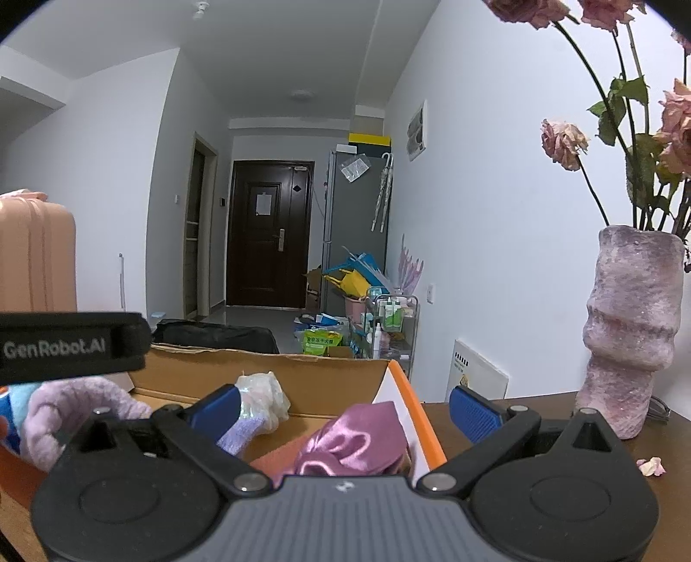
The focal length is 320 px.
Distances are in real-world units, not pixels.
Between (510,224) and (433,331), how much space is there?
0.763 metres

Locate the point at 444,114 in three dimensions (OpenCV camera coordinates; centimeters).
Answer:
(50.6, -102.0, 138.1)

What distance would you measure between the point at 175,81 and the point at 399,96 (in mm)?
1971

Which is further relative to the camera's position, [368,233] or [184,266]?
[184,266]

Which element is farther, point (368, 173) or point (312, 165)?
point (312, 165)

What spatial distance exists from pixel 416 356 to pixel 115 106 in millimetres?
3165

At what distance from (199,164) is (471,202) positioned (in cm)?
329.5

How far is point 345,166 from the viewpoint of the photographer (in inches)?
101.91

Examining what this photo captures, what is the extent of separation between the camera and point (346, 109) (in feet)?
11.254

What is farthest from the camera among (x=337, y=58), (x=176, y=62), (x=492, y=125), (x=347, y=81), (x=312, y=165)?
(x=312, y=165)

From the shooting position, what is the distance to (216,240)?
381.6 centimetres

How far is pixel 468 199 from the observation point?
1.194m

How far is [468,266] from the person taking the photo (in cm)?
120.7

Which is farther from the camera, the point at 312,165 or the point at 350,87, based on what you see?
the point at 312,165

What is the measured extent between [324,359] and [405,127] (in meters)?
2.396

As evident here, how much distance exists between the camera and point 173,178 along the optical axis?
2.433 meters

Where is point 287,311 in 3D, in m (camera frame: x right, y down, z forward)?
(-0.803, -0.004, 4.381)

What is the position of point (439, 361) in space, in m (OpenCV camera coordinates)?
(0.439, 0.232, 1.456)

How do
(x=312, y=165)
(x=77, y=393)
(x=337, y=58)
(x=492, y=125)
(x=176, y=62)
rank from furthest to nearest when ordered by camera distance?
(x=312, y=165)
(x=337, y=58)
(x=176, y=62)
(x=492, y=125)
(x=77, y=393)

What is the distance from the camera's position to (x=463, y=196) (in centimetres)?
124.9

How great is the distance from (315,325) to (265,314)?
1.650 m

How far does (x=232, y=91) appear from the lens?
2.862 m

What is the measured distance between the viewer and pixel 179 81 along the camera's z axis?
200.1cm
